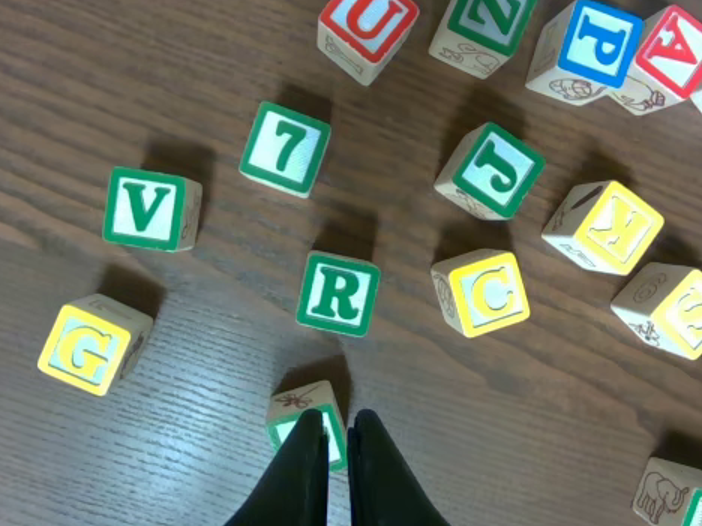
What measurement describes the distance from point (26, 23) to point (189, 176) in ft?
0.317

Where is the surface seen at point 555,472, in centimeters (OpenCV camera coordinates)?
(10.2, 10.5, 24.6)

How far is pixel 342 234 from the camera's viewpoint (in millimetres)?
227

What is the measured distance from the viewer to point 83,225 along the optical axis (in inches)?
8.52

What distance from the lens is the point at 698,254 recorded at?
24.3 centimetres

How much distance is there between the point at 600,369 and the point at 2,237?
29.0 cm

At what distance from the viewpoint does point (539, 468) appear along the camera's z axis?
245 mm

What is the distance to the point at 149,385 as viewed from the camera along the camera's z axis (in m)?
0.225

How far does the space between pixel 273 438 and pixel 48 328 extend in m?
0.117

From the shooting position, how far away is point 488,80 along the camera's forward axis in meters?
0.228

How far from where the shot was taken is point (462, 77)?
0.227 metres

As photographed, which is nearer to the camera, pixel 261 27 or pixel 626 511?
pixel 261 27

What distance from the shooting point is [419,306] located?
233 mm

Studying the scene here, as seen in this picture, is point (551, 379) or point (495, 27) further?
point (551, 379)

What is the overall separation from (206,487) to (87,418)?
6.5 cm

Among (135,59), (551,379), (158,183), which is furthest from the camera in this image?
(551,379)

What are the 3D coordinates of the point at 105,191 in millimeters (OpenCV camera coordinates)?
(-111, -33, 216)
